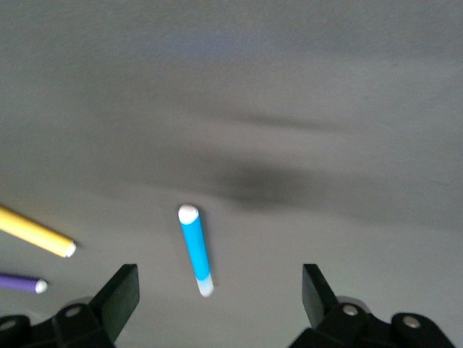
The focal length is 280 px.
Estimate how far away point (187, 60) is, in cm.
13.1
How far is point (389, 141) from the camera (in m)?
0.14
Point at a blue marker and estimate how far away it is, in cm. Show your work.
Pixel: (196, 249)
Endpoints: (188, 252), (206, 247)
Size in pixels = √((206 - 188)² + (252 - 247)²) = 19 px
Physical size ≈ 1.5 cm
Distance from the camera = focal length × physical size / size in pixels = 280 × 1.5 / 19 = 22.1 cm
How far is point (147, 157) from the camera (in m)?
0.18
